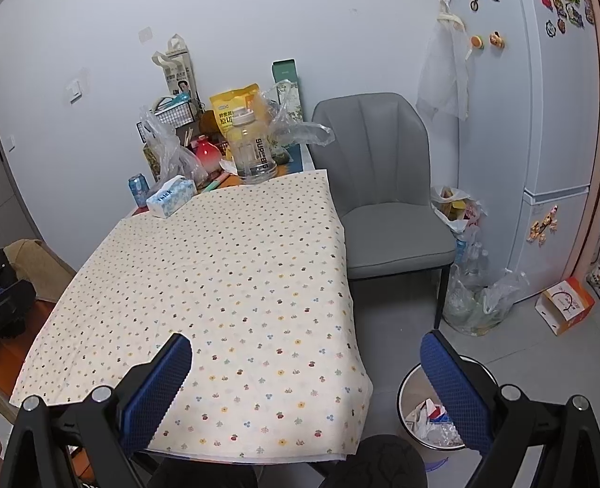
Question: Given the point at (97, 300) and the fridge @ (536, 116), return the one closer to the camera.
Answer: point at (97, 300)

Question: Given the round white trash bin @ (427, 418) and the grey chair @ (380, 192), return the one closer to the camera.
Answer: round white trash bin

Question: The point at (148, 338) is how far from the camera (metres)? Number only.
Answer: 0.401

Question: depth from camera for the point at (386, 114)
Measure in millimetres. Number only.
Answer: 1064

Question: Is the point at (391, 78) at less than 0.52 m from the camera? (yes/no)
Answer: no

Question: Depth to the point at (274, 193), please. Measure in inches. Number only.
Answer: 29.4

